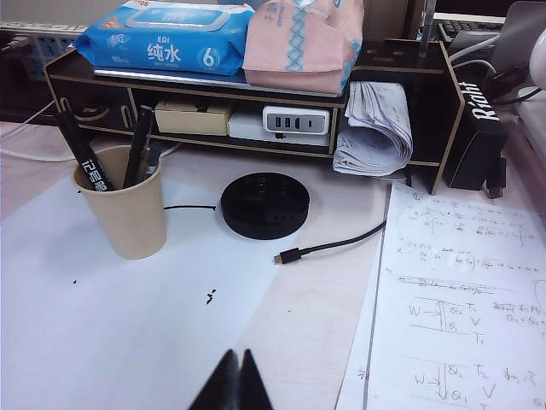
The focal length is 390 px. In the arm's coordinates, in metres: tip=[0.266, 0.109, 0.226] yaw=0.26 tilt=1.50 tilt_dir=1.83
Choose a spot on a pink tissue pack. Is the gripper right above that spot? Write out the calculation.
Pink tissue pack: pixel (305, 42)
Going straight down, the gripper lands: below the image
Gap right in the image ≈ 0.030 m
Gap up in the image ≈ 0.367 m
Image right, in the arm's axes = (cos(yaw), sin(yaw)) = (cos(0.26), sin(0.26)) = (0.966, 0.257)
Image up, in the arm's axes = (-sin(yaw), cos(yaw)) = (-0.257, 0.966)
Move = gap right · image right + gap up · image up = 0.030 · (0.966, 0.257) + 0.367 · (-0.257, 0.966) = (-0.065, 0.362) m
New position = tip + move = (0.266, 0.109) + (-0.065, 0.362) = (0.201, 0.471) m
Distance to move = √((-0.065)² + 0.362²) = 0.368 m
Lined up (within 0.02 m)? 0.368 ≥ 0.02, so no
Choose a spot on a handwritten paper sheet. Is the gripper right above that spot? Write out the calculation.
Handwritten paper sheet: pixel (460, 299)
Going straight down, the gripper lands: below the image
Gap right in the image ≈ 0.170 m
Gap up in the image ≈ 0.183 m
Image right, in the arm's axes = (cos(yaw), sin(yaw)) = (cos(0.26), sin(0.26)) = (0.966, 0.257)
Image up, in the arm's axes = (-sin(yaw), cos(yaw)) = (-0.257, 0.966)
Move = gap right · image right + gap up · image up = 0.170 · (0.966, 0.257) + 0.183 · (-0.257, 0.966) = (0.117, 0.220) m
New position = tip + move = (0.266, 0.109) + (0.117, 0.220) = (0.383, 0.329) m
Distance to move = √(0.117² + 0.220²) = 0.249 m
Lined up (within 0.02 m)? 0.249 ≥ 0.02, so no
